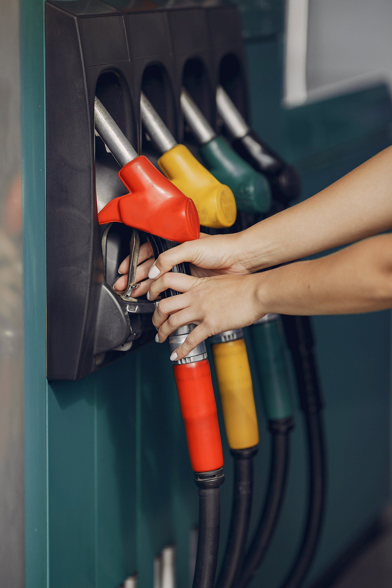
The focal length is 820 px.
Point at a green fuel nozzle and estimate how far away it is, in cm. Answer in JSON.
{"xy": [227, 162], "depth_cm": 127.7}
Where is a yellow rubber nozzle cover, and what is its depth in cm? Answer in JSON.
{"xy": [235, 394], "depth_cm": 119.8}
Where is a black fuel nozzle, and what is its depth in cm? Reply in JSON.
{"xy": [258, 152], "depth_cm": 135.0}
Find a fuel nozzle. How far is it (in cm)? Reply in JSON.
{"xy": [143, 189], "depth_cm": 108.4}
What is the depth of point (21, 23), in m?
1.06
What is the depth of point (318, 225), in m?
1.23
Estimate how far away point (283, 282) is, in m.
1.09
